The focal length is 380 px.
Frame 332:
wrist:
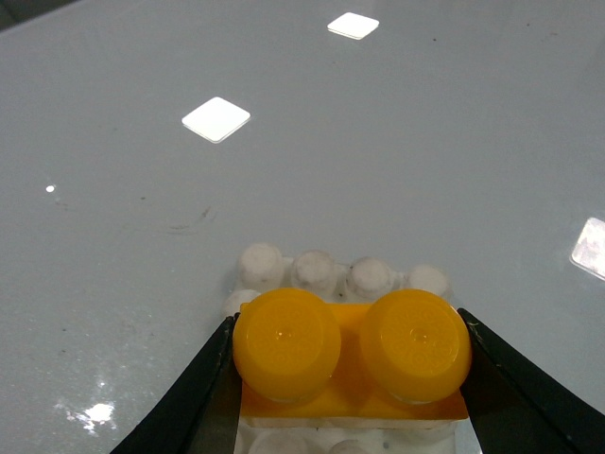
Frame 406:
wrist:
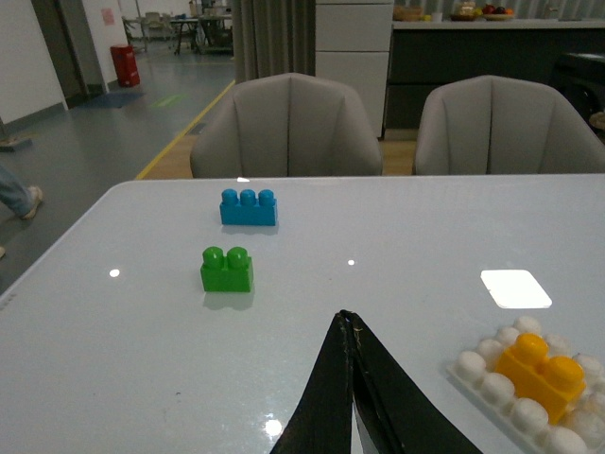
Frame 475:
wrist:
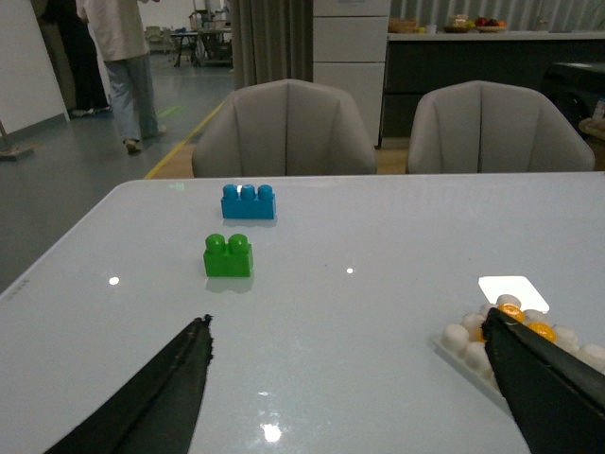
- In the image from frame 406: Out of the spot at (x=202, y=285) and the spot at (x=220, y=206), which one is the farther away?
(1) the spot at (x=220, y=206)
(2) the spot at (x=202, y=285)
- (1) the spot at (x=220, y=206)
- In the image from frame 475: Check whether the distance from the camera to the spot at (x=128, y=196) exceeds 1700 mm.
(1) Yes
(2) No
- (2) No
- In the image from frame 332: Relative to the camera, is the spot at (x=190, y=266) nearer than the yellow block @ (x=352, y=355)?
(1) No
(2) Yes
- (1) No
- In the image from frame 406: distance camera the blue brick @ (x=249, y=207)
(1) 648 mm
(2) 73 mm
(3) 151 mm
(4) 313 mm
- (1) 648 mm
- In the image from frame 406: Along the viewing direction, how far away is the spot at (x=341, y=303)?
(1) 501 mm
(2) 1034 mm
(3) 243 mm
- (1) 501 mm
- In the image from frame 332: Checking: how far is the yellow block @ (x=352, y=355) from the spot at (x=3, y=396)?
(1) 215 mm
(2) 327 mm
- (1) 215 mm
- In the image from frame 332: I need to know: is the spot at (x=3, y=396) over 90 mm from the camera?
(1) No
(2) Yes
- (2) Yes
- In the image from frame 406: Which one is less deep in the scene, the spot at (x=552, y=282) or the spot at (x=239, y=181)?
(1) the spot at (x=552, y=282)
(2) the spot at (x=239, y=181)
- (1) the spot at (x=552, y=282)
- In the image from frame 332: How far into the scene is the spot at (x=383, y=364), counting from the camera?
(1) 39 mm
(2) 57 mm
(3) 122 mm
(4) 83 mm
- (4) 83 mm
